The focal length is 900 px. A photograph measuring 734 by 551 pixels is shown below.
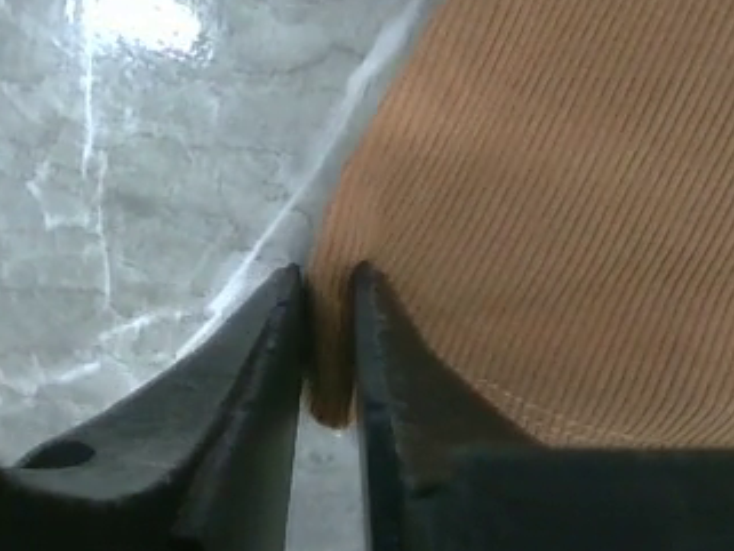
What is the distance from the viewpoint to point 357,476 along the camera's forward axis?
0.17m

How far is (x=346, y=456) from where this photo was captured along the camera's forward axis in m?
0.17

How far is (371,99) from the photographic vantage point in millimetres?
138

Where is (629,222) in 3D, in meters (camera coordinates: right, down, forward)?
(0.040, -0.008, 0.137)

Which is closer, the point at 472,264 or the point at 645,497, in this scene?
the point at 645,497

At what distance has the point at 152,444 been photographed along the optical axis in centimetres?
8.1

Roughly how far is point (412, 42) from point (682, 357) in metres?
0.07

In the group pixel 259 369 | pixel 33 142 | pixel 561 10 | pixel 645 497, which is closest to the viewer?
pixel 645 497

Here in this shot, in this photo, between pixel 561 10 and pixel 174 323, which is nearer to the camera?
pixel 561 10

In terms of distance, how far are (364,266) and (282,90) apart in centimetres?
3.1

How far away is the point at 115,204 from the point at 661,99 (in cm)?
9.0

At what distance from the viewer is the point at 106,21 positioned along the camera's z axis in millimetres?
138

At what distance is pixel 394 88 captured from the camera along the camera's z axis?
0.446 feet

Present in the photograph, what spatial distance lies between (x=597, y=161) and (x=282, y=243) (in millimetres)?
53

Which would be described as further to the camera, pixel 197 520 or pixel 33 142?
pixel 33 142

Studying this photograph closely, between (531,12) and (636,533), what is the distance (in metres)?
0.11

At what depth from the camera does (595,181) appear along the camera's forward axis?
13.6 centimetres

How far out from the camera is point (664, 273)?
140 millimetres

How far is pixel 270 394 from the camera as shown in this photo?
10.4 cm

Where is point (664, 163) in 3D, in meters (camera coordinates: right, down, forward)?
(0.044, -0.017, 0.133)

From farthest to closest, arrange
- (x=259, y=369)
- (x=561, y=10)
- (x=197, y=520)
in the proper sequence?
(x=561, y=10)
(x=259, y=369)
(x=197, y=520)

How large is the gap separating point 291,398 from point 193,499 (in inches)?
2.56

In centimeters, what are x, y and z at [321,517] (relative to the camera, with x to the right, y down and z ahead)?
(-0.9, 4.6, 17.6)
